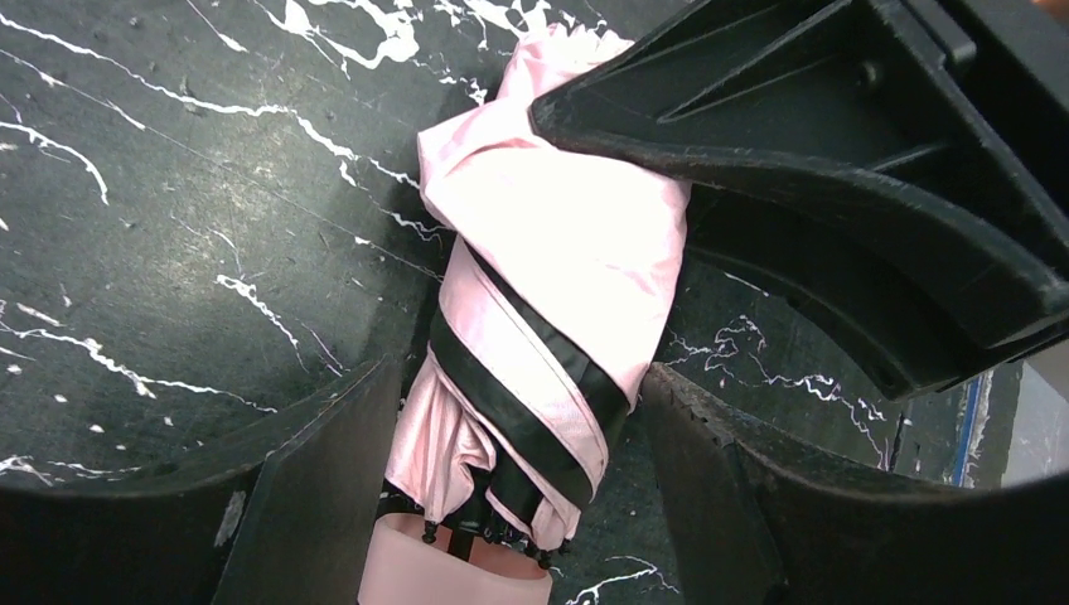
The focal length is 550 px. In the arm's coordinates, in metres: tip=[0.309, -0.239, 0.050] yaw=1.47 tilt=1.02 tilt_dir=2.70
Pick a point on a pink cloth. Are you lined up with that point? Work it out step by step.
Pink cloth: pixel (569, 219)
Spot straight below the gripper: (516, 372)
Gap right in the image ≈ 0.002 m
Gap up in the image ≈ 0.038 m
Image right, in the arm's axes = (cos(yaw), sin(yaw)) = (cos(1.47), sin(1.47)) = (0.101, 0.995)
Image up, in the arm's axes = (-sin(yaw), cos(yaw)) = (-0.995, 0.101)
Move = gap right * image right + gap up * image up = 0.002 * (0.101, 0.995) + 0.038 * (-0.995, 0.101) = (-0.038, 0.006) m
New position = tip + move = (0.309, -0.239) + (-0.038, 0.006) = (0.271, -0.233) m
Length of the move = sqrt((-0.038)^2 + 0.006^2) = 0.038 m
Lined up (within 0.02 m)? 0.038 >= 0.02, so no
